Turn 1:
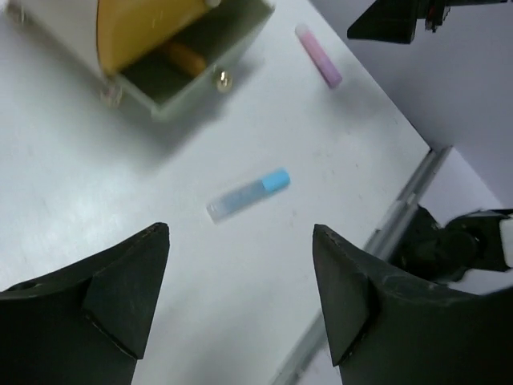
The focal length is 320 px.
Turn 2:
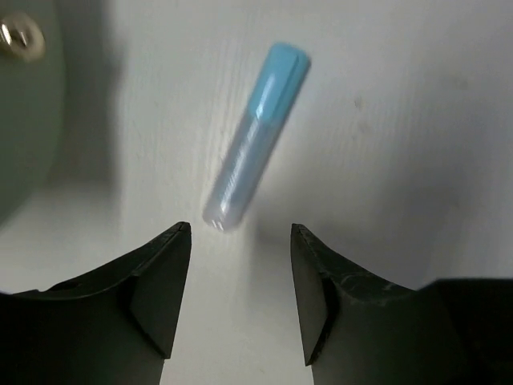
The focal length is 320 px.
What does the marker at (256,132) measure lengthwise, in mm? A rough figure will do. Looks like 121 millimetres.
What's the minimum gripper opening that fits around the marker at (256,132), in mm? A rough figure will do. Maybe 26 millimetres.
